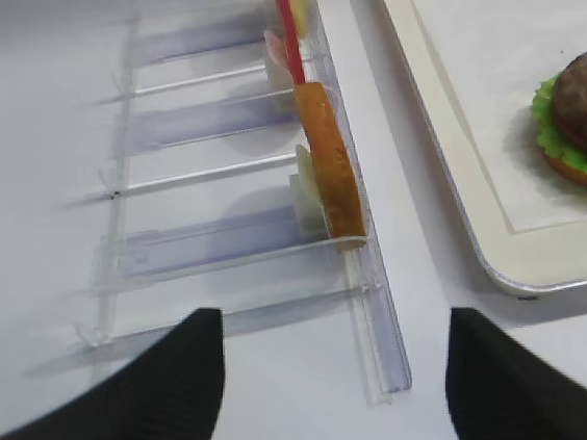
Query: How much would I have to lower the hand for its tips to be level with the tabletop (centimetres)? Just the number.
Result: 16.4
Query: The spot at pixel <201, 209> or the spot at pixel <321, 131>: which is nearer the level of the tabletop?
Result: spot at pixel <201, 209>
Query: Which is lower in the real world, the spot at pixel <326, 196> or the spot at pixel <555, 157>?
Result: spot at pixel <555, 157>
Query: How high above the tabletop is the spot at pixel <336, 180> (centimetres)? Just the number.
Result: 8.1
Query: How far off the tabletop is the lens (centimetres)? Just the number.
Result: 28.0
